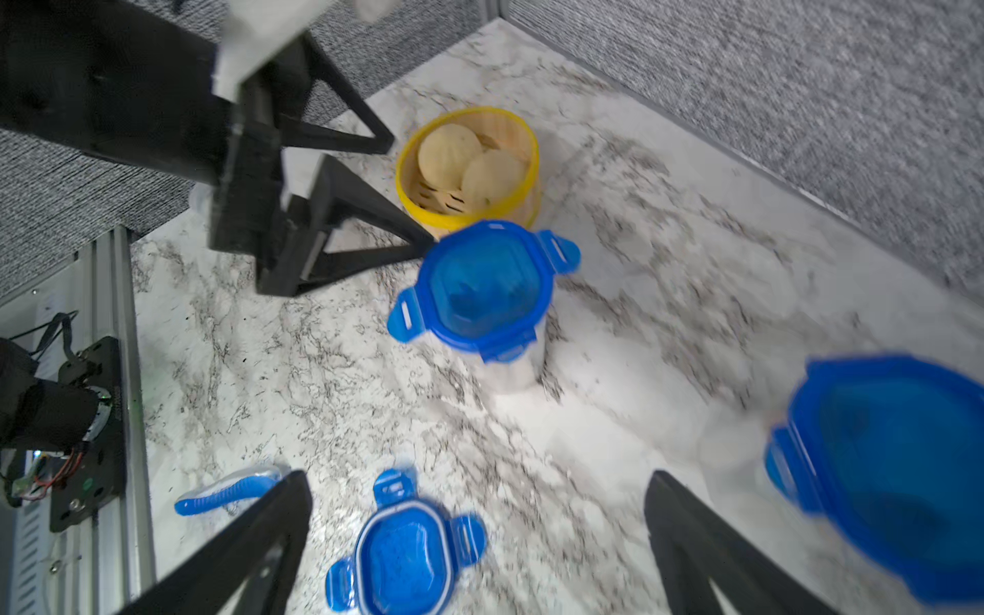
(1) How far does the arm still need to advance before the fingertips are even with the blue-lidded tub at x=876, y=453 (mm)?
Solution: About 44 mm.
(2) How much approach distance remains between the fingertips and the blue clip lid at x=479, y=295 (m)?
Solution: About 0.131 m.
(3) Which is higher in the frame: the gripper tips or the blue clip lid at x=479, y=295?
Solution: The blue clip lid at x=479, y=295.
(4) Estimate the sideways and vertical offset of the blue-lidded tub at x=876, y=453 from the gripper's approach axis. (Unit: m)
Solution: Right by 0.171 m, down by 0.035 m.
